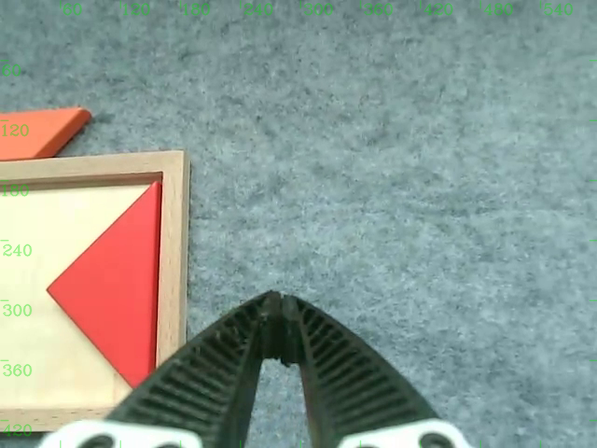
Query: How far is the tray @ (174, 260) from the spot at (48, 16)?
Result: Approx. 6.3 inches.
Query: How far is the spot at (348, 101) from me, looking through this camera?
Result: Approx. 8.1 inches.
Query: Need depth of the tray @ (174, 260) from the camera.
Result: Approx. 7.3 inches.
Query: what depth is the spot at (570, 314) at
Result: Approx. 6.9 inches.
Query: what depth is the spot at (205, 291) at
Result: Approx. 7.5 inches.
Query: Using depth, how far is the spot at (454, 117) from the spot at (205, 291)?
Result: Approx. 5.6 inches.
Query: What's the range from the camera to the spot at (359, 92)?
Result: Approx. 8.1 inches.
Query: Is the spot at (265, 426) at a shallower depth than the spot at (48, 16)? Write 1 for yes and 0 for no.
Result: 1
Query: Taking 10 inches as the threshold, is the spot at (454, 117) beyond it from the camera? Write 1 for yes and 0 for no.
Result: 0
